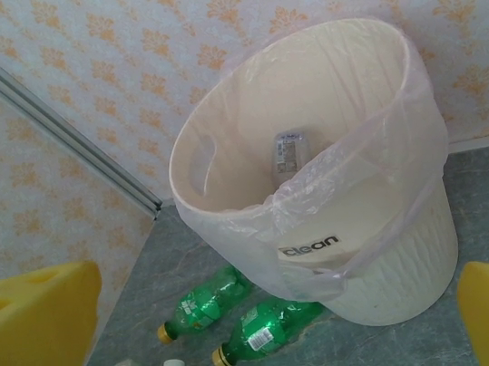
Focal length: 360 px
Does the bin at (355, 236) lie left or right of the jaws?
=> Right.
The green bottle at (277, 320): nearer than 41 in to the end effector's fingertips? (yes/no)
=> Yes.
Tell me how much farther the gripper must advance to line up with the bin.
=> Approximately 6.0 in.
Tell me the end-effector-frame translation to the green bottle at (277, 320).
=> 0.1 in left, 13.4 in down and 9.9 in forward.
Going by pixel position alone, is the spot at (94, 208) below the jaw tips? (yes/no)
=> No.
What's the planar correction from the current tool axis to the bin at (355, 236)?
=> 2.4 in right and 4.6 in down.
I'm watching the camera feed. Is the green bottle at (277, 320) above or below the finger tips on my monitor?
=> Below.
